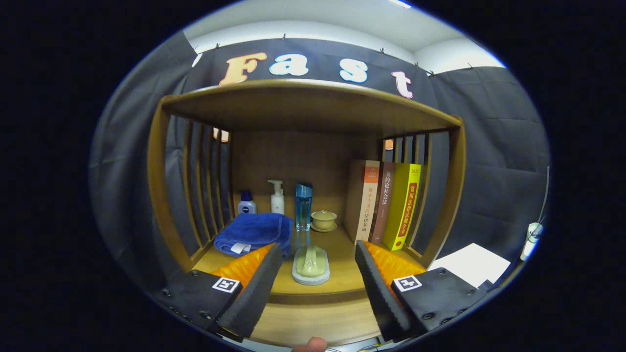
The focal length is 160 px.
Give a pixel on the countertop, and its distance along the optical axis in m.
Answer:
(342, 278), 0.289 m

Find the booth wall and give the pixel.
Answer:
[489,137]

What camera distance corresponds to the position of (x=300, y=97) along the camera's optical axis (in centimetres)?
24.6

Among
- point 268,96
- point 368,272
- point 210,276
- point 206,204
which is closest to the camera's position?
point 210,276

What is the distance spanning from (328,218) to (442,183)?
1.078m

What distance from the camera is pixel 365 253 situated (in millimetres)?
121

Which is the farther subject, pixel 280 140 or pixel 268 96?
pixel 280 140

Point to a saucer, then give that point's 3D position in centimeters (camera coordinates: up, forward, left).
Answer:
(324,229), at (-18.5, 53.2, -2.4)

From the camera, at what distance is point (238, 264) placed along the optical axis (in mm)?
95

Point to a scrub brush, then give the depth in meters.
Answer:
(310,264), 0.288 meters

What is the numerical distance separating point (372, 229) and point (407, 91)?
1133 mm

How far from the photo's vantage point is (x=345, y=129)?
489 millimetres

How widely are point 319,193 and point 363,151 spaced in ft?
0.840

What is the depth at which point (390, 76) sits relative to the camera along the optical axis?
823 millimetres

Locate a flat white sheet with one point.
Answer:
(472, 264)

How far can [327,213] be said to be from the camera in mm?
558

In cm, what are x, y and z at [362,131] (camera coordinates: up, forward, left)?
(19.4, 49.4, -15.0)

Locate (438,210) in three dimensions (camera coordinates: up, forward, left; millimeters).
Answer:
(-269, 1025, -996)

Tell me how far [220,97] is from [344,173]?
1.655ft

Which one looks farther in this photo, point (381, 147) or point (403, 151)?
point (381, 147)

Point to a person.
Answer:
(310, 344)

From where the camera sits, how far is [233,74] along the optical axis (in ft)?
2.259

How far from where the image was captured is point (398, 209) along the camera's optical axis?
394 millimetres
